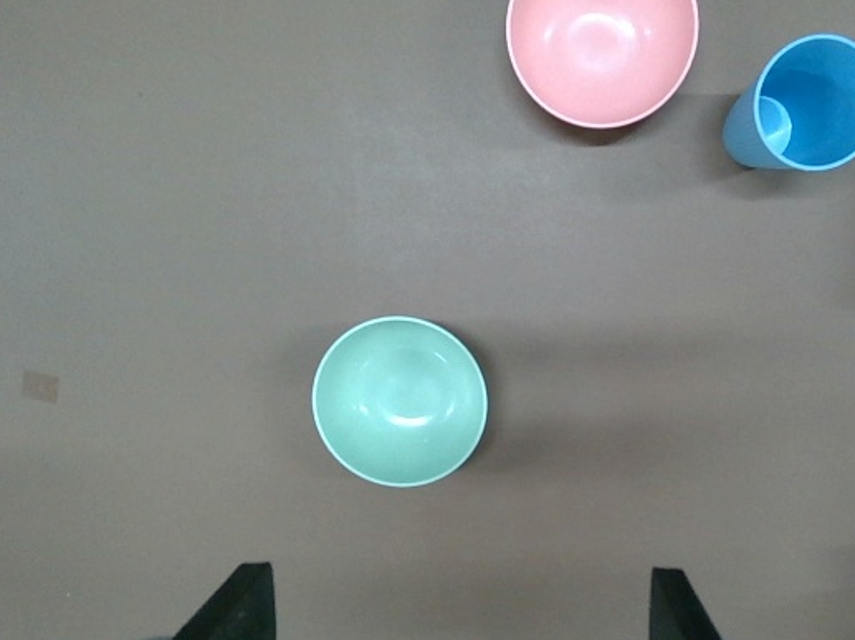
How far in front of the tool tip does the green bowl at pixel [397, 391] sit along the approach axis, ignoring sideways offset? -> 377 millimetres
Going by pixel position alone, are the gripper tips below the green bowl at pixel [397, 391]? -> yes
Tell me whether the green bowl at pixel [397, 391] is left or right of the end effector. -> left
